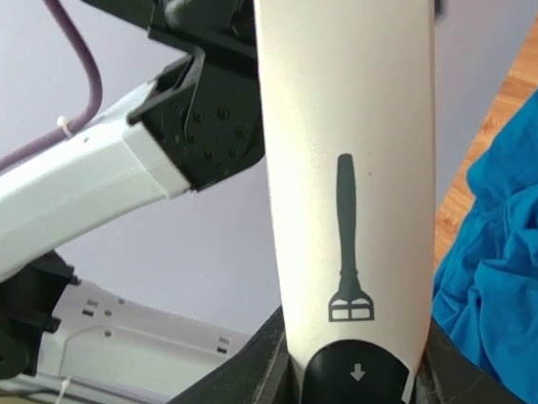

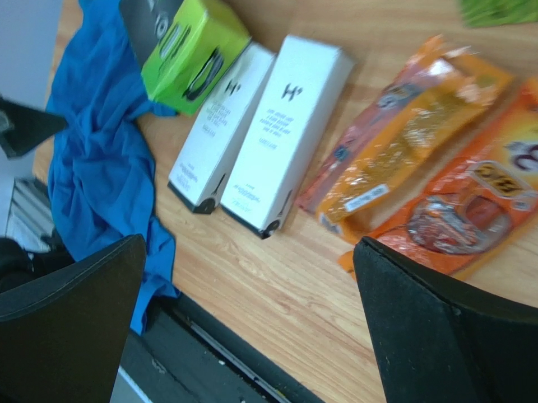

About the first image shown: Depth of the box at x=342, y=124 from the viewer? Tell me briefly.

101 mm.

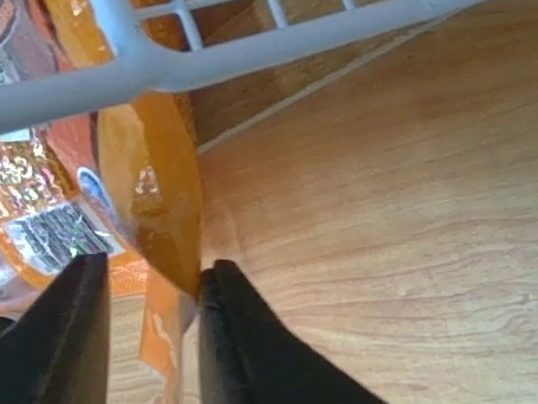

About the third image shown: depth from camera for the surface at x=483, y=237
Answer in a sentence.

That's 164 mm.

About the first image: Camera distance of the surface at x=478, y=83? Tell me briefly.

740 mm or so.

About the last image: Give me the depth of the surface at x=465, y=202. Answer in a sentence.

It's about 164 mm away.

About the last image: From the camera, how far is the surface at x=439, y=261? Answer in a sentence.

I'd say 172 mm.

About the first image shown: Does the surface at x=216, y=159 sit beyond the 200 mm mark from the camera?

yep

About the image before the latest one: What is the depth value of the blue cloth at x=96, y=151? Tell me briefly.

Around 485 mm.

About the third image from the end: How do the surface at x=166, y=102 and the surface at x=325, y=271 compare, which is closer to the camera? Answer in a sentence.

The surface at x=325, y=271 is closest.

